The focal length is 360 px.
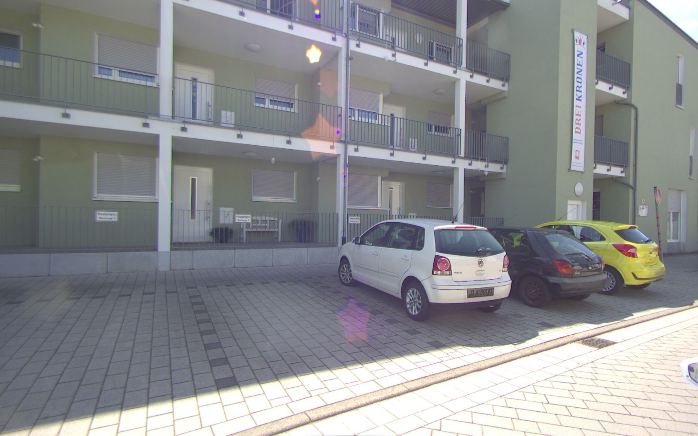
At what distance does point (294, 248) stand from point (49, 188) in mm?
6073

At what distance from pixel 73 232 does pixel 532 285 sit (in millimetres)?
10511

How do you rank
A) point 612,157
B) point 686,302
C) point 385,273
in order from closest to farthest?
point 385,273 < point 686,302 < point 612,157

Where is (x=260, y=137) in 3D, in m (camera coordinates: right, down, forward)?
(-2.42, -2.11, 9.49)

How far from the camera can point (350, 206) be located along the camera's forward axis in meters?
12.6

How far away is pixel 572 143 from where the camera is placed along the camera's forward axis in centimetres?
1257

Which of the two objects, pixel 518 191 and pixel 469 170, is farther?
pixel 469 170

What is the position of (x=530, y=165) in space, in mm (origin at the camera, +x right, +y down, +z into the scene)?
(6466, -1907, 12941)

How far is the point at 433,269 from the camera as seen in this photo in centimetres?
512

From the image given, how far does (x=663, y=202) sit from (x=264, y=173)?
57.8ft

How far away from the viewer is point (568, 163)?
493 inches

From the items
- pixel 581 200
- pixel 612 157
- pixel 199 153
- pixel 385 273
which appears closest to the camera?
pixel 385 273

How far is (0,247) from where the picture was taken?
280 inches

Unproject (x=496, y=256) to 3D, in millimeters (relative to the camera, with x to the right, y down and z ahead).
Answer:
(2211, 532, 5479)

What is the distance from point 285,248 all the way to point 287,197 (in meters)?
2.83

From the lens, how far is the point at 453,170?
42.4 feet

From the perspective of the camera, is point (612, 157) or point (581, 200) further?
point (612, 157)

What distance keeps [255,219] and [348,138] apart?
13.6ft

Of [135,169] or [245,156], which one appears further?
[245,156]

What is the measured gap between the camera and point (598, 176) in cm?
1531

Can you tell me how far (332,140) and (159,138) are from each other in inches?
176

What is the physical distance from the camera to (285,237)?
1211 cm

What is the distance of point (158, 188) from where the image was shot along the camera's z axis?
838 centimetres
